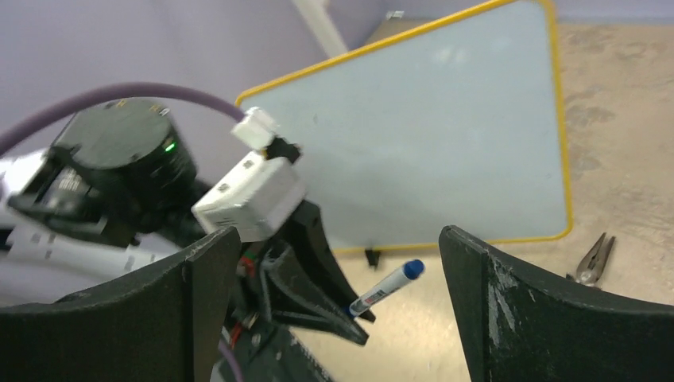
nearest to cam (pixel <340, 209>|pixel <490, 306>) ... pixel <490, 306>
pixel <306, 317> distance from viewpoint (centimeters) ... 27
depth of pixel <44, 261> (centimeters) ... 41
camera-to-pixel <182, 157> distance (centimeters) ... 22
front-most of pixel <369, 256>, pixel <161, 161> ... pixel <161, 161>
